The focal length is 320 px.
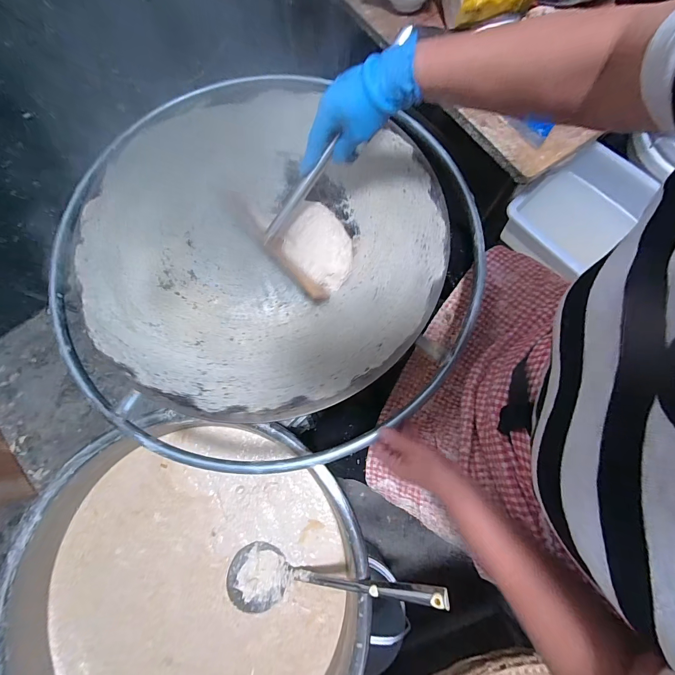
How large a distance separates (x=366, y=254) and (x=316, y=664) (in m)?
0.684

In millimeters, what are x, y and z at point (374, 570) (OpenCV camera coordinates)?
(85, 539, 748)

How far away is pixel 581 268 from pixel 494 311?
22.5cm

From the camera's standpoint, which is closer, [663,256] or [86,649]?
[663,256]

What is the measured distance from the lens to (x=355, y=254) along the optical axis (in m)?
0.490

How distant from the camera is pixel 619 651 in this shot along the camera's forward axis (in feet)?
0.833

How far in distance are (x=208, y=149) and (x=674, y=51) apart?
1.818 ft

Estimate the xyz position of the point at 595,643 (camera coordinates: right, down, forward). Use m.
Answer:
(0.210, 0.248, 0.263)

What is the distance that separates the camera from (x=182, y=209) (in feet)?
1.682

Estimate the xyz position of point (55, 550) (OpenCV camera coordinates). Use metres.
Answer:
(-0.515, 0.390, 0.592)

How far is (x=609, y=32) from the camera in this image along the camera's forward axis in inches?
11.14

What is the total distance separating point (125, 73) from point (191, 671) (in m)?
1.227

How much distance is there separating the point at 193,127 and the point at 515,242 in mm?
683

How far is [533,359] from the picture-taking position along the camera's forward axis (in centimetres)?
38.7

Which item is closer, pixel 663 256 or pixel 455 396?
pixel 663 256

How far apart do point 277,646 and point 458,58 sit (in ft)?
2.875

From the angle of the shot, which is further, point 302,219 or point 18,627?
point 18,627

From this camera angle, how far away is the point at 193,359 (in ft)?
1.499

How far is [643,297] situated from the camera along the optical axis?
0.707 feet

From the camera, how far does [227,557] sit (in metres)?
0.593

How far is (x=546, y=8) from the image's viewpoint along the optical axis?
0.593 m

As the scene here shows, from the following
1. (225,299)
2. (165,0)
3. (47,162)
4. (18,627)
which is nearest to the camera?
(225,299)

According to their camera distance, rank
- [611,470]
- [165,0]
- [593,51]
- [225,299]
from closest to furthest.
[611,470] → [593,51] → [225,299] → [165,0]
